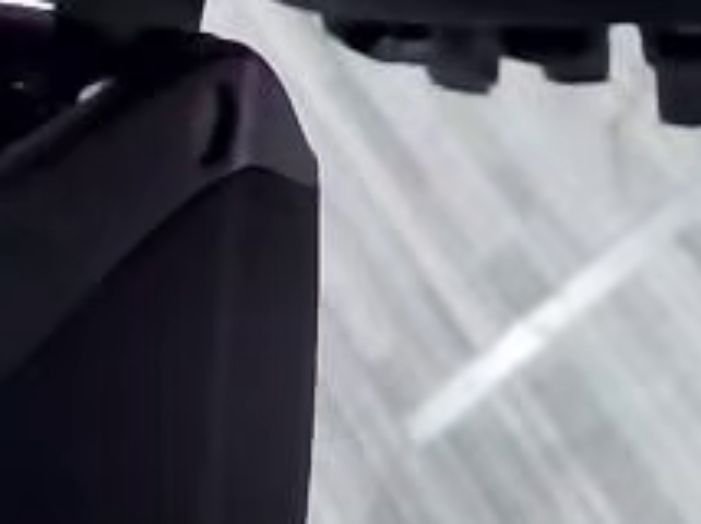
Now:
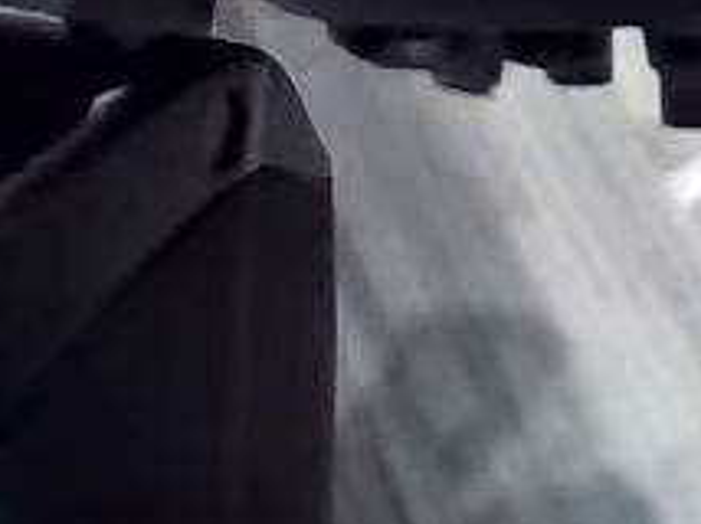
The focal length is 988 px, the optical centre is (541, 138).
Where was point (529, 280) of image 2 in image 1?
out of view
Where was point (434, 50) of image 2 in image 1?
on the gripper
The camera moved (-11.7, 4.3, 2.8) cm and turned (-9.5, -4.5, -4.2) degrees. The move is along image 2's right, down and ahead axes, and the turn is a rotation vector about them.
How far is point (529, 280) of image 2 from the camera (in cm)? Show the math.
Match in image 1: out of view, so can't triangulate
Estimated depth ≈ 64.3 cm
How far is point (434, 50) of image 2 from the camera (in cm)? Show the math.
Match in image 1: it moves with the camera, so can't triangulate
Estimated depth ≈ 8.7 cm
